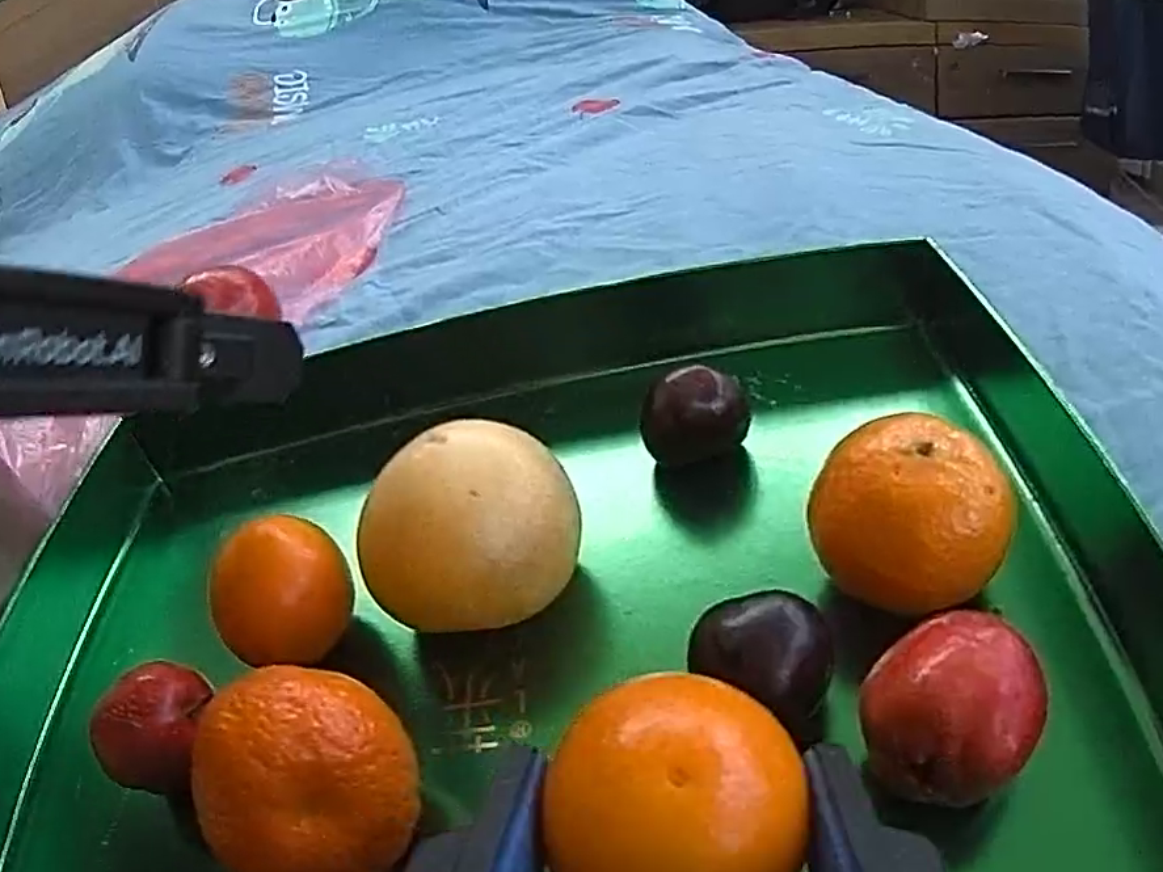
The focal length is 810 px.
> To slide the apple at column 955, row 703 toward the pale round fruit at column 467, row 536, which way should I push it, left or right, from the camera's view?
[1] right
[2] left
2
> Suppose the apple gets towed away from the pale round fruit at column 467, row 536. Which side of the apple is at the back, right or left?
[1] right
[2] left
2
